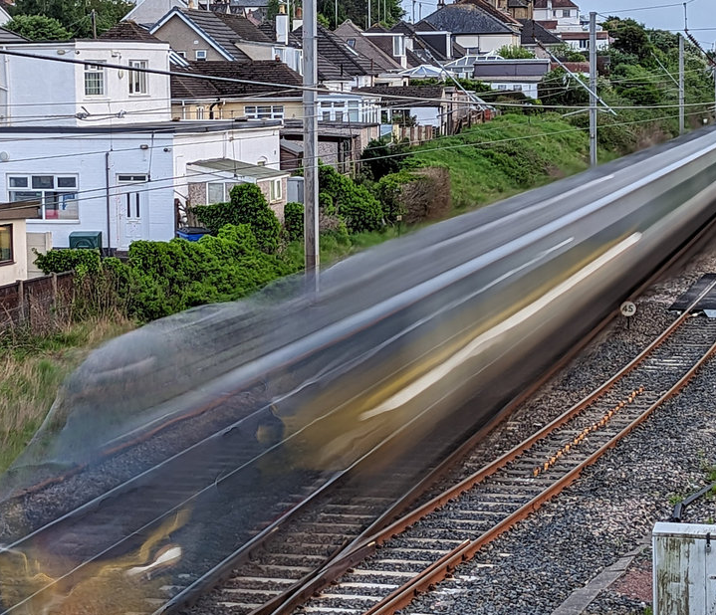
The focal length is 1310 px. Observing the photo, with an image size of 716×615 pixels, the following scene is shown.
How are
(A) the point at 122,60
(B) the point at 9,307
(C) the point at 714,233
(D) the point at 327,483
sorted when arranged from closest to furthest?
(D) the point at 327,483 → (B) the point at 9,307 → (C) the point at 714,233 → (A) the point at 122,60

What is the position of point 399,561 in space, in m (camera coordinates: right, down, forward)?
(0.37, 2.24, 11.53)

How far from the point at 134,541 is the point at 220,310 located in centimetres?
338

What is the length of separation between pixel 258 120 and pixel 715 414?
23059mm

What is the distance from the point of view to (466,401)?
15987 millimetres

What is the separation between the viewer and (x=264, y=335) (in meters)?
12.4

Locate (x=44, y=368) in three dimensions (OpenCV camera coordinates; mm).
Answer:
(-4383, 857, 18486)

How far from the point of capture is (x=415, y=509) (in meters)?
13.0

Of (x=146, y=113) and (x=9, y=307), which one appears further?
(x=146, y=113)

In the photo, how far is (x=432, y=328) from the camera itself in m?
14.3

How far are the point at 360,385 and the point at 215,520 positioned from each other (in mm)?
2249

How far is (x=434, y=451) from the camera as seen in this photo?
48.4 ft

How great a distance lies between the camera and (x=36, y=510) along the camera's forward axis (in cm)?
1065

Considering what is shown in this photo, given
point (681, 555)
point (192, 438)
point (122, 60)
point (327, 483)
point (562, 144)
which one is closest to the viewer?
point (681, 555)

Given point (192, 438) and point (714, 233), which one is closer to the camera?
point (192, 438)

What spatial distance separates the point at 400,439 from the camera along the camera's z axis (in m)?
14.1

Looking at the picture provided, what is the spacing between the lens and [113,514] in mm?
9999

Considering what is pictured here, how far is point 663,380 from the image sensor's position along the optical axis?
18.7 metres

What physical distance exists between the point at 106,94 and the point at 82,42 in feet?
5.95

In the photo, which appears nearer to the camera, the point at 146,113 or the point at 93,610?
the point at 93,610

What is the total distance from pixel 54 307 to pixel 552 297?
818cm

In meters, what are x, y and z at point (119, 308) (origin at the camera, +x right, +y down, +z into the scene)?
(-4.14, 0.03, 22.92)

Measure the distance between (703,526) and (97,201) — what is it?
2430cm
